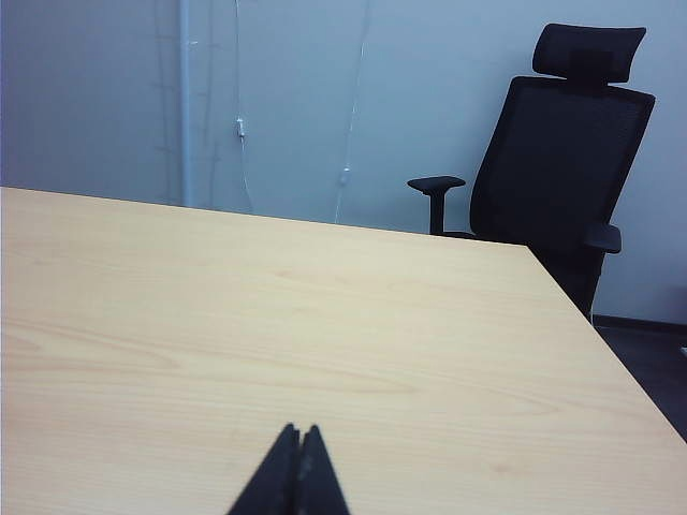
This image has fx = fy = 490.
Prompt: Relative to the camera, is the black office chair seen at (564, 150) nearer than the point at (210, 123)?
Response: Yes.

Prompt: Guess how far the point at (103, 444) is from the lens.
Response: 1 ft.

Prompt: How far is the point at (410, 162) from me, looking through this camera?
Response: 6 ft.

